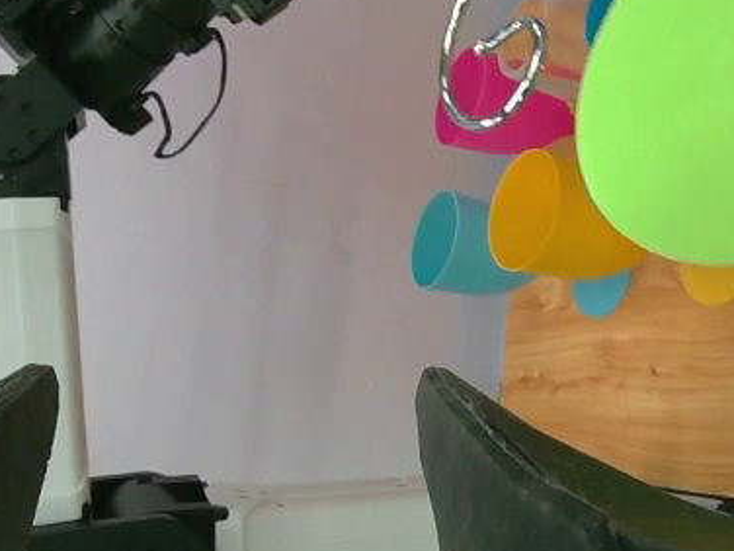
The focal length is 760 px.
Query: depth of the surface at column 526, row 395
Report lengths in mm. Roughly is fine. Reply in plain English.
Result: The camera is separated from the surface at column 526, row 395 by 774 mm.
Query: Looking at this photo, is the surface at column 576, row 30 or the surface at column 469, row 104 farther from where the picture was taken? Reply in plain English.
Result: Looking at the surface at column 576, row 30 and the surface at column 469, row 104, the one further back is the surface at column 469, row 104.
Query: Quick one: the surface at column 168, row 126 or the surface at column 713, row 98, which is farther out from the camera? Reply in plain English.
Result: Measured from the camera, the farther of the surface at column 713, row 98 and the surface at column 168, row 126 is the surface at column 168, row 126.
Query: What's the distance to the surface at column 131, row 340 from the camera position? Report lengths in mm. Roughly is fine. Reply in plain English.
Result: The estimated depth of the surface at column 131, row 340 from the camera is 746 mm.
Query: How far does the surface at column 469, row 104 sit from the surface at column 713, row 98? Report lengths in mm. Roughly is fine. Reply in plain English.
Result: The surface at column 713, row 98 and the surface at column 469, row 104 are 533 mm apart.
Query: Estimate how far from the lens the surface at column 104, row 421 is. Report lengths in mm. Roughly is fine. Reply in plain English.
Result: From the viewpoint of this photo, the surface at column 104, row 421 is 725 mm away.
Query: Compute the norm of the vector from the surface at column 526, row 395 to the surface at column 576, row 30. Report lengths in mm. Roughly is fine. Reply in plain English.
Result: distance from the surface at column 526, row 395 to the surface at column 576, row 30 is roughly 375 mm
